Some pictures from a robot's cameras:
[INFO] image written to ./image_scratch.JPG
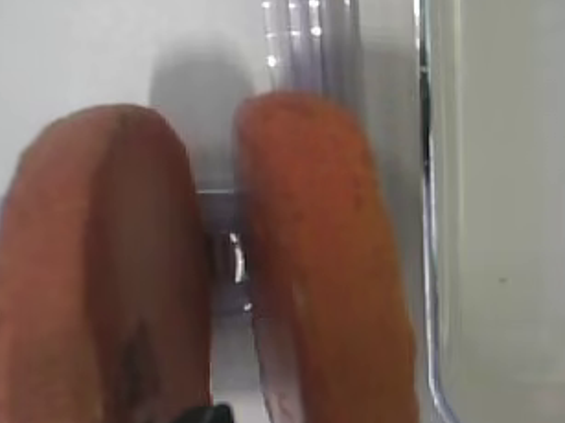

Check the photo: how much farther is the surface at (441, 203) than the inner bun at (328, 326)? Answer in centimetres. 9.1 cm
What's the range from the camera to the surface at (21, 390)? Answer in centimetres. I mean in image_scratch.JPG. 13.8 cm
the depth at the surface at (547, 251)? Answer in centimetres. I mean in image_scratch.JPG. 22.8 cm
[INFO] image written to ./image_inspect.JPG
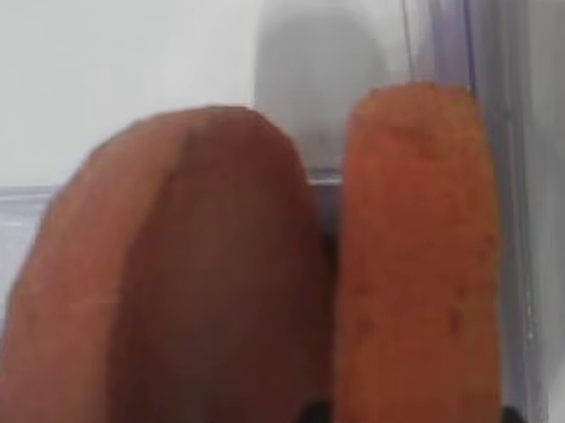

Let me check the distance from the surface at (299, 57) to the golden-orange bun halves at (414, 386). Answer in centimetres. 9.6 cm
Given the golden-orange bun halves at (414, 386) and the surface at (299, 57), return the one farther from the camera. The surface at (299, 57)
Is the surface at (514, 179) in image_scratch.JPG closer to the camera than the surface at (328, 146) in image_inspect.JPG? No
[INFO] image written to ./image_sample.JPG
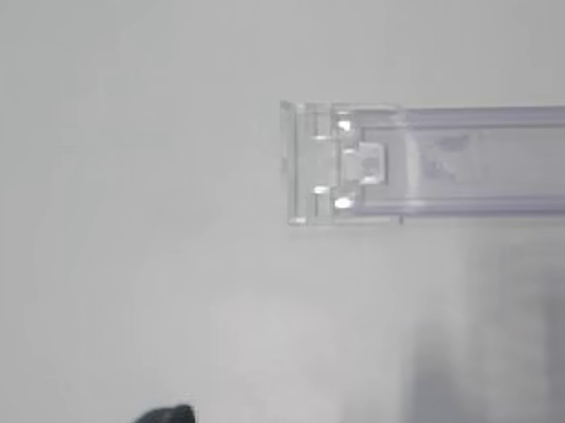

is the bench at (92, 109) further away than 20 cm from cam Yes
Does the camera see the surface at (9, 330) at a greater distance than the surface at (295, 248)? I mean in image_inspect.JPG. No
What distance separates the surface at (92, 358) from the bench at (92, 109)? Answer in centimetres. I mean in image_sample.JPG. 7.9 cm
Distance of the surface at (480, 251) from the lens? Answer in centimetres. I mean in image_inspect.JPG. 9.3 cm
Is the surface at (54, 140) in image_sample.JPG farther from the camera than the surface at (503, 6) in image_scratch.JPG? Yes
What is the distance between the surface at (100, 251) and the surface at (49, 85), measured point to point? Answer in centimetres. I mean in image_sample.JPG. 5.7 cm
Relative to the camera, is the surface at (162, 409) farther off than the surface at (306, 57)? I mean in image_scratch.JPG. No
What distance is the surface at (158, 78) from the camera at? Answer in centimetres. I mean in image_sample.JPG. 29.9 cm
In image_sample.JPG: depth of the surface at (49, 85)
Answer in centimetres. 30.5 cm
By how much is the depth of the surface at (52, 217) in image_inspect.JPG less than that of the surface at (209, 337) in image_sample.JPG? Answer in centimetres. 17.2 cm
